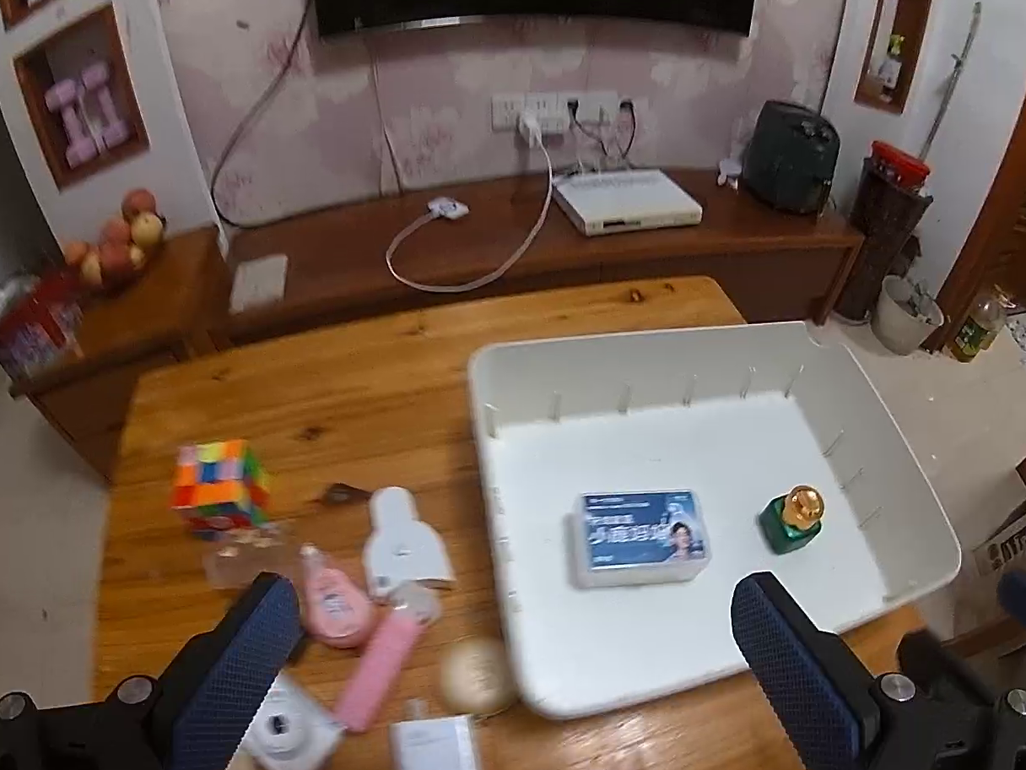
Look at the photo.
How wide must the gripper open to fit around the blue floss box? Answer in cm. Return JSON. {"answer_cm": 6.1}
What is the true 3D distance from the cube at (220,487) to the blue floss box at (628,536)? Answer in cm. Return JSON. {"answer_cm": 27.9}
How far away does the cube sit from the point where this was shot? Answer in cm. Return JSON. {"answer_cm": 32.1}
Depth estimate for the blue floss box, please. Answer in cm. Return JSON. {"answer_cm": 32.5}
